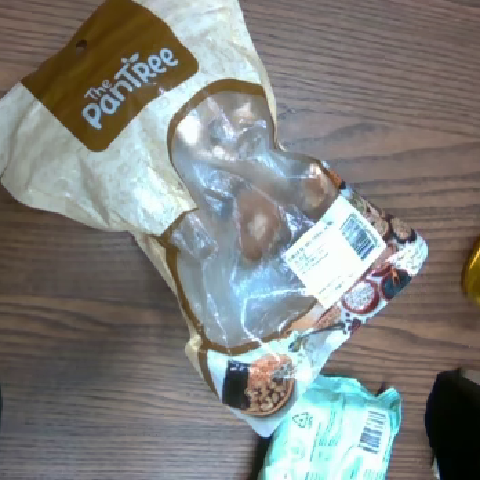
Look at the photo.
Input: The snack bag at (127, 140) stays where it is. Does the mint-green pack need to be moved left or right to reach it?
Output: left
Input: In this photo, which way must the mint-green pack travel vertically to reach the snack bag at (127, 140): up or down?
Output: up
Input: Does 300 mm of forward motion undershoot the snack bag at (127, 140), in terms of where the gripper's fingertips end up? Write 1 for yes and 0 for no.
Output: 0
